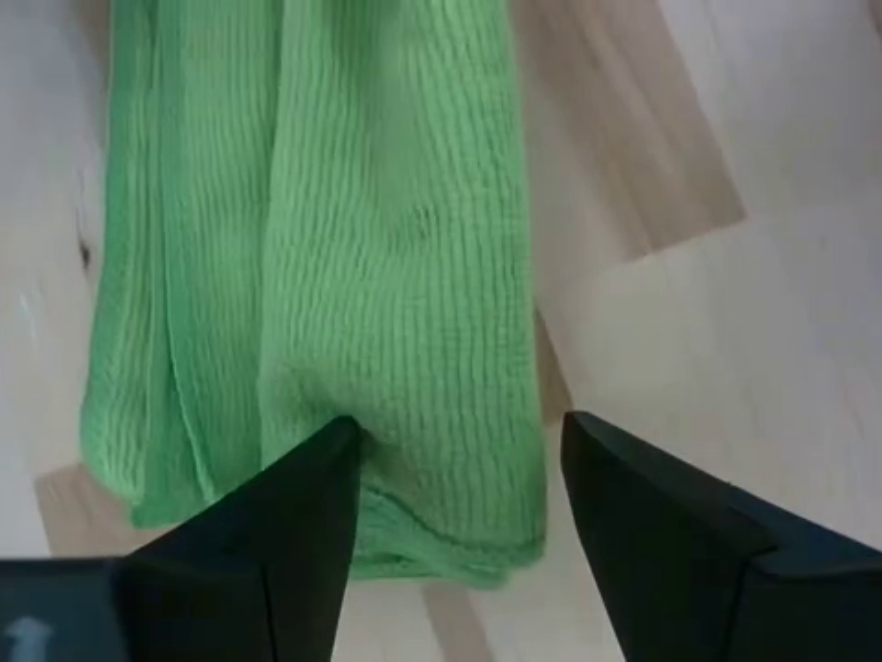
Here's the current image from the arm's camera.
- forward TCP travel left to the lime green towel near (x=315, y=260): 0.015 m
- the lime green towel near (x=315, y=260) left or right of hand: left
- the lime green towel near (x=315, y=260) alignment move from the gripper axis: 0.027 m to the left, 0.030 m up
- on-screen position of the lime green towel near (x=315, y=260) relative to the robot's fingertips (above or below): above
